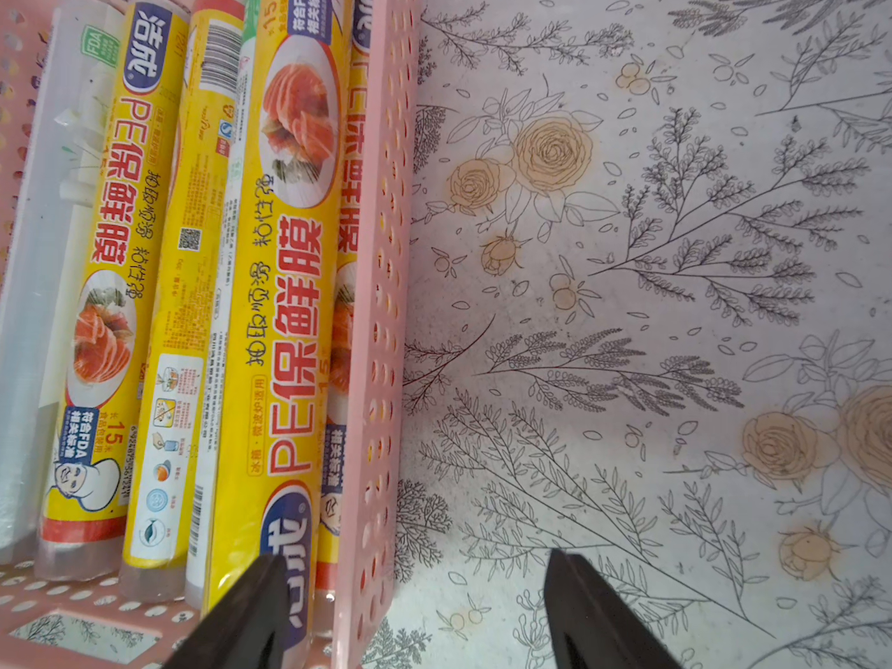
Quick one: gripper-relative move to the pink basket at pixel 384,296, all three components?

I'd say 1.3 centimetres to the left, 2.6 centimetres up and 10.0 centimetres forward.

